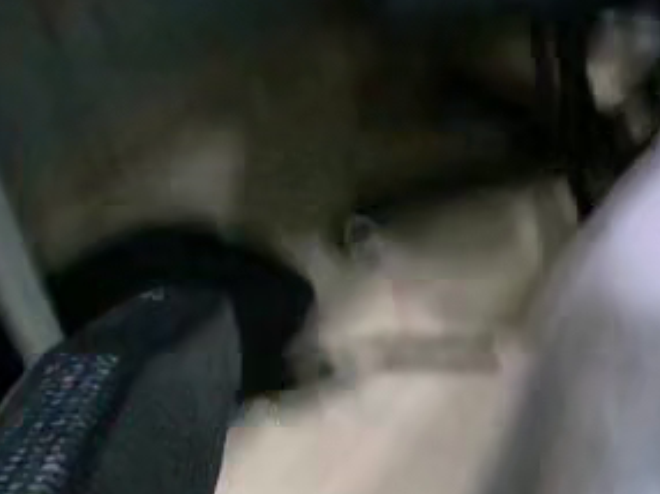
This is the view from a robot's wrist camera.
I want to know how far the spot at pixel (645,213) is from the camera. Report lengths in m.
0.468
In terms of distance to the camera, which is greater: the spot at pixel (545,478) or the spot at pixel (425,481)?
spot at pixel (425,481)
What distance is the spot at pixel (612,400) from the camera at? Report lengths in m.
0.467
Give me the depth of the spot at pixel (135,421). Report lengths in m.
0.074
